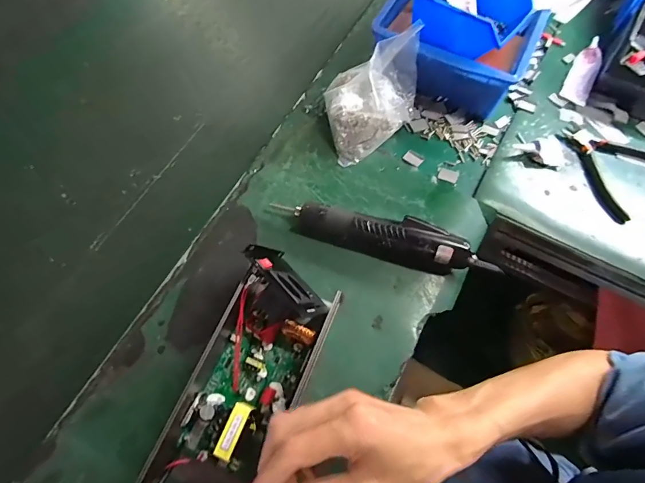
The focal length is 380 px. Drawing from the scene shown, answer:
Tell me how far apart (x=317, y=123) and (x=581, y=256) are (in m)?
0.381

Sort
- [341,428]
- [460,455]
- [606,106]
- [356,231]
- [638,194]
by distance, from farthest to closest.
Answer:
[606,106], [638,194], [356,231], [460,455], [341,428]

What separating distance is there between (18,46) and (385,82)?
98.1cm

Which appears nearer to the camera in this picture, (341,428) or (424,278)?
(341,428)

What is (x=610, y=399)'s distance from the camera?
1.050 feet

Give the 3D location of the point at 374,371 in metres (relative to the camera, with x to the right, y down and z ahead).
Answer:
(0.055, 0.138, 0.401)

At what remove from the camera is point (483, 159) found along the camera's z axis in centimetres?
51.5

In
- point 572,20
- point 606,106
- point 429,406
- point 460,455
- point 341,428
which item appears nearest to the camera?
point 341,428

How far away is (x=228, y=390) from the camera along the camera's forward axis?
0.383 metres

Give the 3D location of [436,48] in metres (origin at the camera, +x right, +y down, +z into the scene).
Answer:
(0.145, -0.246, 0.484)

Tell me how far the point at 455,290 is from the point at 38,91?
1.129 meters

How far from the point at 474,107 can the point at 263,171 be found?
302mm

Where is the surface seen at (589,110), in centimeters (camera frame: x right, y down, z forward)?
(37.6, -18.5, 53.8)

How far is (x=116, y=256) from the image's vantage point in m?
0.487

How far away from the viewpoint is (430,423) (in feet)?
0.890

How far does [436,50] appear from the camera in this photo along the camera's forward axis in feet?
1.589

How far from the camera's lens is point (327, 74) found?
1.886 feet

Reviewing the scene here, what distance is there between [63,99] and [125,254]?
2.598ft

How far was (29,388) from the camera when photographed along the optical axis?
0.415 meters

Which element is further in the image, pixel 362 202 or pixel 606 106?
pixel 606 106

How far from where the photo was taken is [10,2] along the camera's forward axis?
0.880 m

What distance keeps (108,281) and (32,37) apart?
2.786ft

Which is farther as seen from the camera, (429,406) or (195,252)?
(195,252)
